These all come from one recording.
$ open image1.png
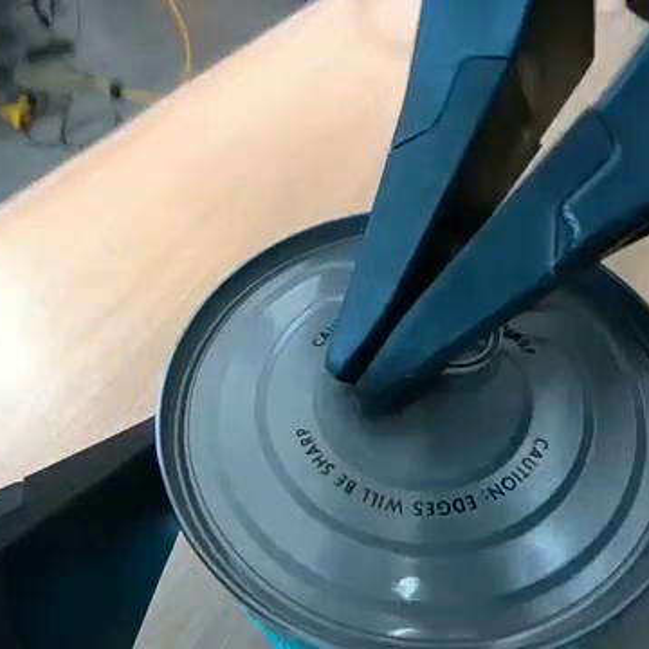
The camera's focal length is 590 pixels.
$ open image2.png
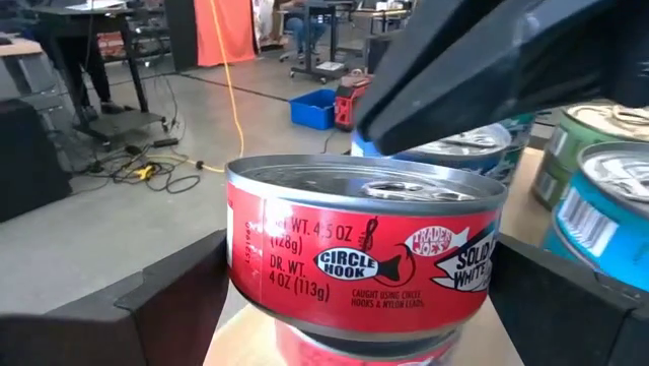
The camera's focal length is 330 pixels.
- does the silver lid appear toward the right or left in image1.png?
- Right.
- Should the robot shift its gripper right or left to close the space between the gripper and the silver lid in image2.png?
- Right.
